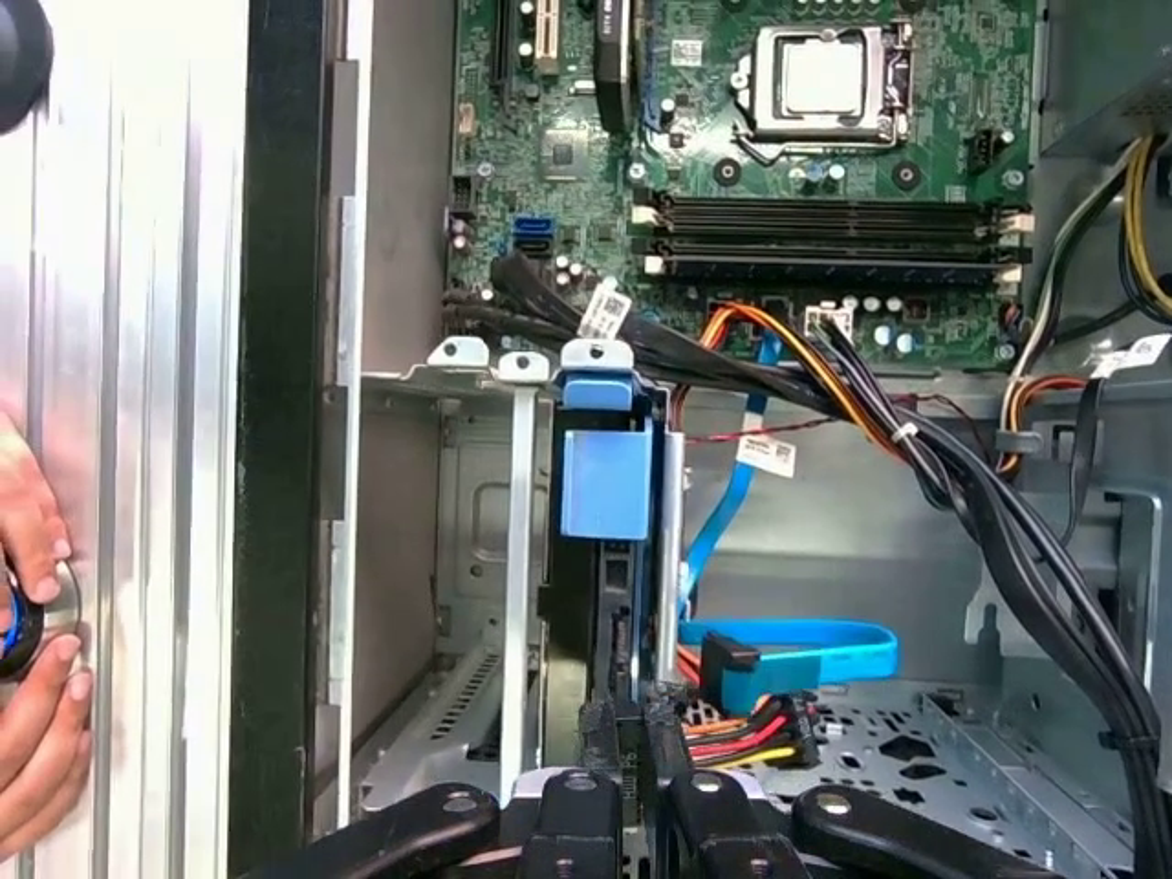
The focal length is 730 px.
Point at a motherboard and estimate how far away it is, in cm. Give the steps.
Location: (808, 160)
Edges: (453, 184), (1028, 184)
Apparent size = 1028 - 453 = 575 px
Actual size ~ 24.1 cm
Depth = focal length * actual size / apparent size = 730 * 24.1 / 575 = 30.6 cm
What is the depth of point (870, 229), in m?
0.298
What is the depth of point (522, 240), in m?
0.308
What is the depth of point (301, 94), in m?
0.162
